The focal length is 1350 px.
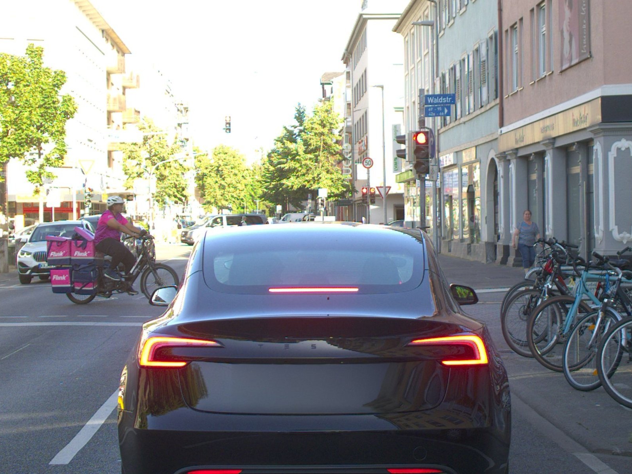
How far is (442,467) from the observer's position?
226 inches

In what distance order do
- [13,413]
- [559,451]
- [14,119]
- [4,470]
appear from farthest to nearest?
1. [14,119]
2. [13,413]
3. [559,451]
4. [4,470]

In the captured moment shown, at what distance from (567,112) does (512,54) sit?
8.13 metres

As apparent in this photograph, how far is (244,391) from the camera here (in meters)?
5.74

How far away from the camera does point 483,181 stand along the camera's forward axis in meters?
46.3

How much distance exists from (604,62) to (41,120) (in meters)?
21.8

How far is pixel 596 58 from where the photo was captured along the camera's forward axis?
28.8 meters

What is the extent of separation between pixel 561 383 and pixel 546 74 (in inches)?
951

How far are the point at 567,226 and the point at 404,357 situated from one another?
27.2 meters

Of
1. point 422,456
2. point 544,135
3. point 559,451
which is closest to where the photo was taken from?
point 422,456

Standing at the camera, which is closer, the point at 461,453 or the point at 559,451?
the point at 461,453

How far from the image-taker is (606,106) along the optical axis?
27.9 meters

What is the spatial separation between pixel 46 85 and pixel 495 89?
14.7m

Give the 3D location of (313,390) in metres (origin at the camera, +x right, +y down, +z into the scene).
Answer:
(-0.01, 0.65, 5.73)

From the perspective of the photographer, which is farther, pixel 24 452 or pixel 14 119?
pixel 14 119

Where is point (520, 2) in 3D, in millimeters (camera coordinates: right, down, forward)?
(5788, -6608, 38397)

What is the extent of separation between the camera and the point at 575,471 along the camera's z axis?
8.00 m

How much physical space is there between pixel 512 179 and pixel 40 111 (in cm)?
1579

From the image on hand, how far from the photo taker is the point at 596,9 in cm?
2868

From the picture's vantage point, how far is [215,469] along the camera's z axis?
5.75 metres

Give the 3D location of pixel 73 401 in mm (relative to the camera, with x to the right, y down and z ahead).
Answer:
(-2010, 1352, 11216)

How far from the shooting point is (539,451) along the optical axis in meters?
8.68

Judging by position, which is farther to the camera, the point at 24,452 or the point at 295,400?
the point at 24,452
